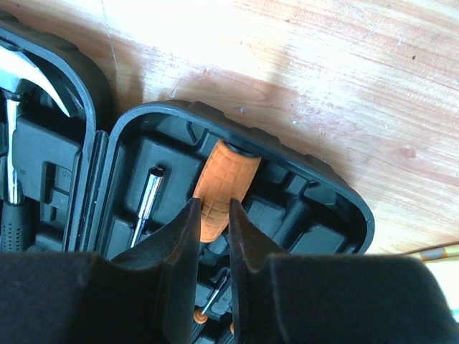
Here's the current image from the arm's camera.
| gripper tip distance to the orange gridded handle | 1.9 centimeters |
